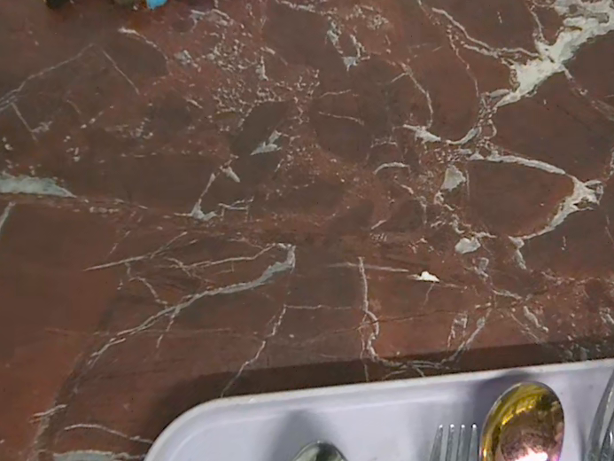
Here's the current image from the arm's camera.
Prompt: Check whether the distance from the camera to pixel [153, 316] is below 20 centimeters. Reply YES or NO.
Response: NO

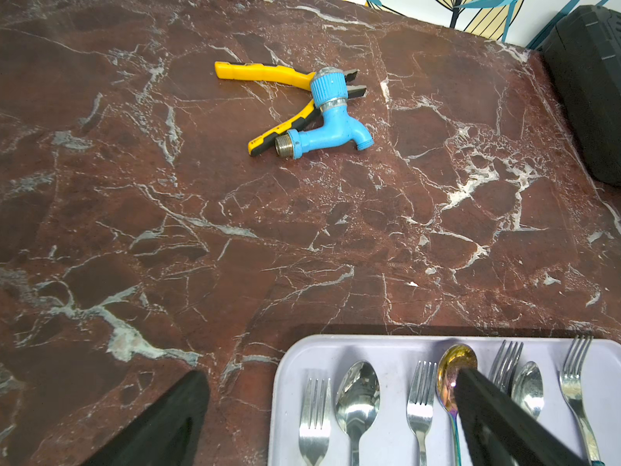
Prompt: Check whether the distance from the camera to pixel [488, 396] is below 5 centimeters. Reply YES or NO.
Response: NO

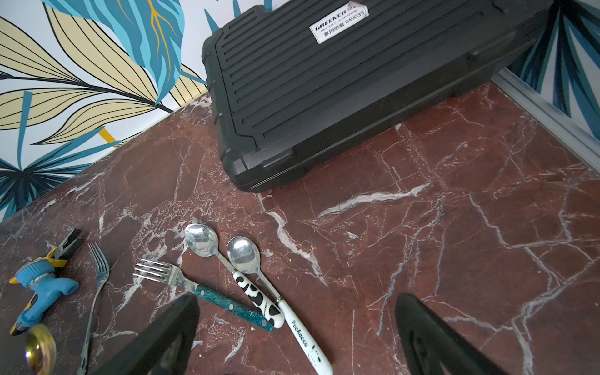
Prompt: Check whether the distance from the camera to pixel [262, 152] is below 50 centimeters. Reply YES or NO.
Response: YES

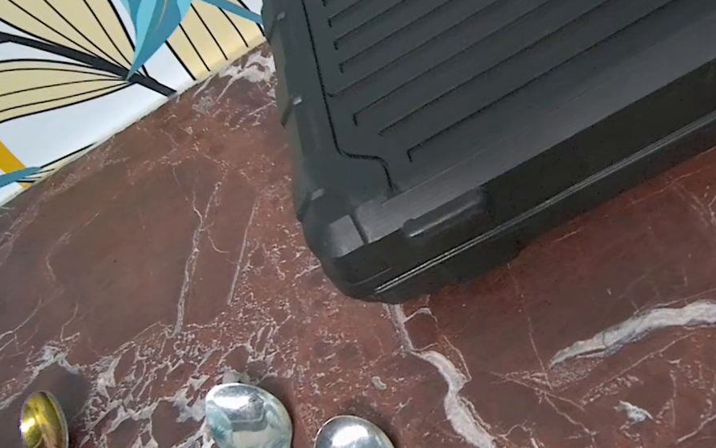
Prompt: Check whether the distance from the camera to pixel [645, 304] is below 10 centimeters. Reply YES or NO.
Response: NO

